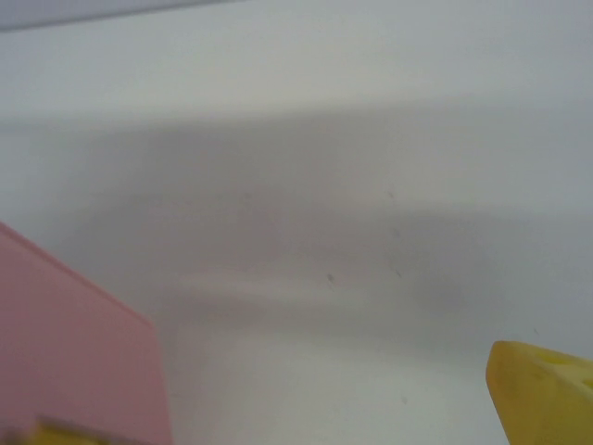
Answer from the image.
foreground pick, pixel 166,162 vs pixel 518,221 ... Pixel 518,221
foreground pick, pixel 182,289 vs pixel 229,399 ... Pixel 229,399
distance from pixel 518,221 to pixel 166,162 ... 28 centimetres
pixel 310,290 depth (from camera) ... 24 centimetres
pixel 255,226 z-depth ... 27 centimetres
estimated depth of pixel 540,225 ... 22 centimetres
